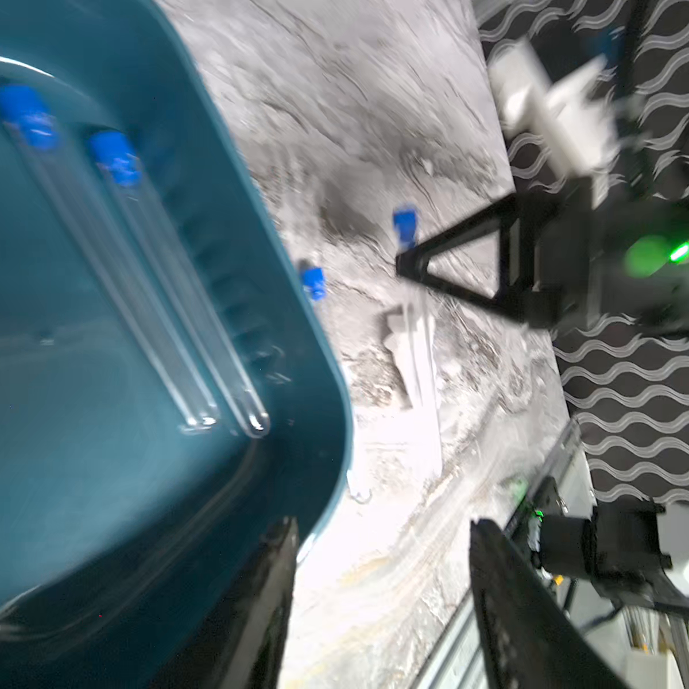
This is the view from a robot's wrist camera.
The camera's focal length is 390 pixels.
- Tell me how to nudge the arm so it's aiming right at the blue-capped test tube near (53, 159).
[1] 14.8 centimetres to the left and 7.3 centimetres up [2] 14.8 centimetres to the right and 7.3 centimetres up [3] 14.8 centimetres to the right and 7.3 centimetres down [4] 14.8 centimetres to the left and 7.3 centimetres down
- [1]
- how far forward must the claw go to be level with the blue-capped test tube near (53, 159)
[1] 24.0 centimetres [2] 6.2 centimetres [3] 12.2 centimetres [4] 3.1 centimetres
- [3]
